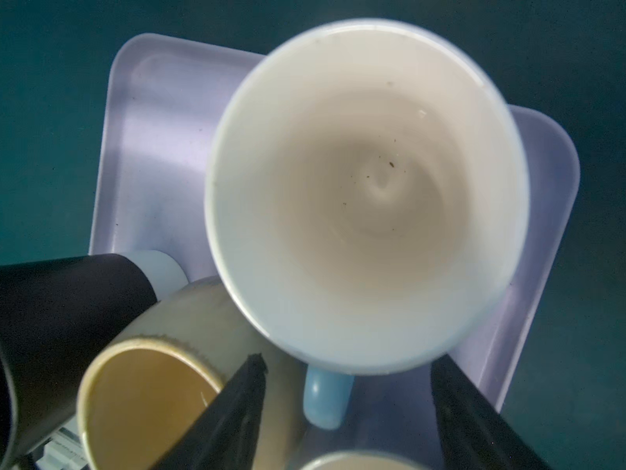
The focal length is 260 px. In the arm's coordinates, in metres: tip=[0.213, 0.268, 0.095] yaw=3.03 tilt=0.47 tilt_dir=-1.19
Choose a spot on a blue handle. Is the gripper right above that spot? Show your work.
Blue handle: pixel (327, 400)
Going straight down, the gripper lands at: (339, 367)
Error right in the image ~ -0.001 m
Error up in the image ~ -0.005 m
Image right, in the arm's axes = (cos(yaw), sin(yaw)) = (cos(3.03), sin(3.03)) = (-0.994, 0.111)
Image up, in the arm's axes = (-sin(yaw), cos(yaw)) = (-0.111, -0.994)
Move = error right * image right + error up * image up = -0.001 * (-0.994, 0.111) + (-0.005) * (-0.111, -0.994) = (0.002, 0.005) m
Goal = tip + move = (0.213, 0.268) + (0.002, 0.005) = (0.215, 0.273) m
Length of the move = sqrt(0.002**2 + 0.005**2) = 0.005 m
Lined up (within 0.02 m)? 0.005 < 0.02, so yes
